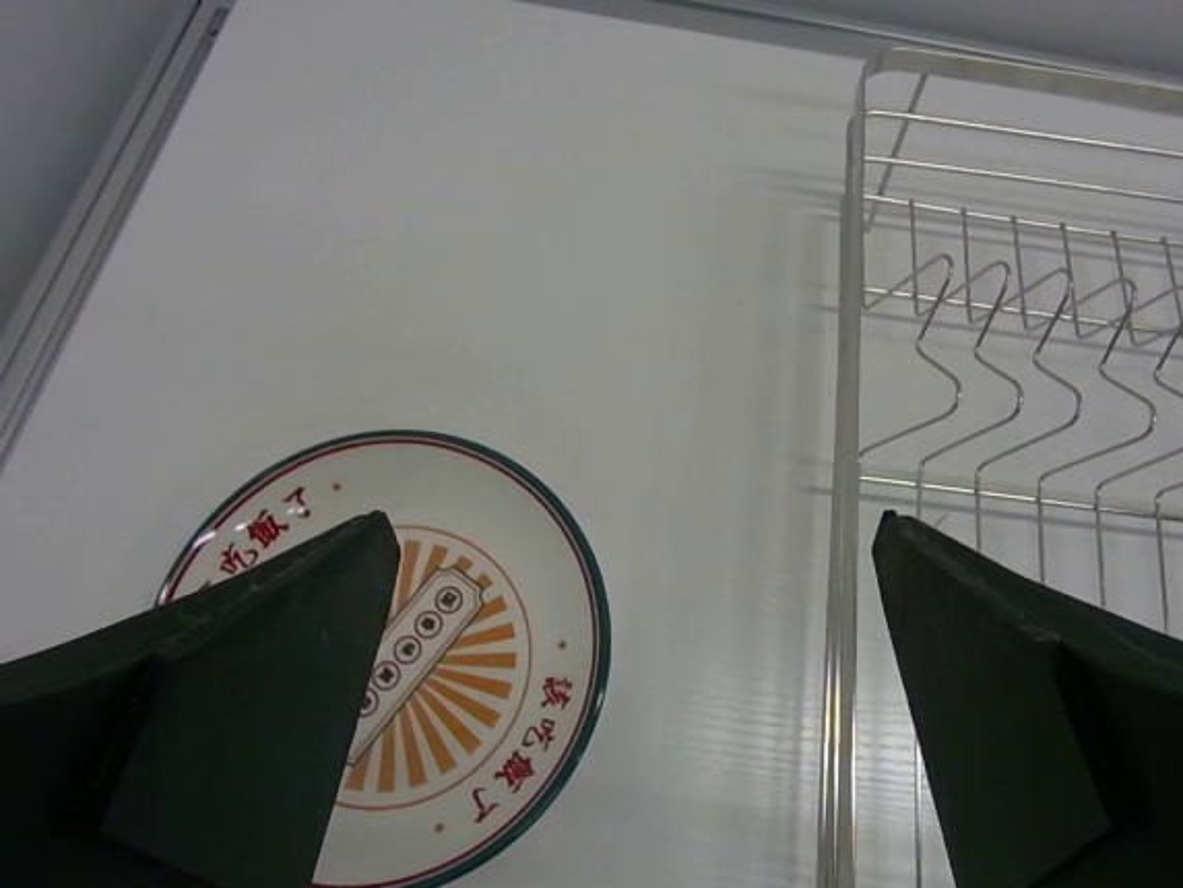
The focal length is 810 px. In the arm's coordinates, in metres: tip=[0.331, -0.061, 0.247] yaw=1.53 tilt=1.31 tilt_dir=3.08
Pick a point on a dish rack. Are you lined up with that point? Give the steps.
Dish rack: at (1074, 389)
Going straight down, the gripper lands at: (600, 694)
Gap right in the image ≈ 0.259 m
Gap up in the image ≈ 0.164 m
Image right, in the arm's axes = (cos(yaw), sin(yaw)) = (cos(1.53), sin(1.53)) = (0.041, 0.999)
Image up, in the arm's axes = (-sin(yaw), cos(yaw)) = (-0.999, 0.041)
Move = gap right × image right + gap up × image up = 0.259 × (0.041, 0.999) + 0.164 × (-0.999, 0.041) = (-0.153, 0.265) m
New position = tip + move = (0.331, -0.061) + (-0.153, 0.265) = (0.178, 0.204) m
Length of the move = √((-0.153)² + 0.265²) = 0.306 m
Lined up (within 0.02 m)? 0.306 ≥ 0.02, so no
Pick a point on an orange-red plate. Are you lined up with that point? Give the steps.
Orange-red plate: at (465, 637)
Going straight down, the gripper lands at: (600, 694)
Gap right in the image ≈ -0.062 m
Gap up in the image ≈ 0.026 m
Image right, in the arm's axes = (cos(yaw), sin(yaw)) = (cos(1.53), sin(1.53)) = (0.041, 0.999)
Image up, in the arm's axes = (-sin(yaw), cos(yaw)) = (-0.999, 0.041)
Move = gap right × image right + gap up × image up = -0.062 × (0.041, 0.999) + 0.026 × (-0.999, 0.041) = (-0.029, -0.061) m
New position = tip + move = (0.331, -0.061) + (-0.029, -0.061) = (0.302, -0.122) m
Length of the move = √((-0.029)² + (-0.061)²) = 0.068 m
Lined up (within 0.02 m)? 0.068 ≥ 0.02, so no
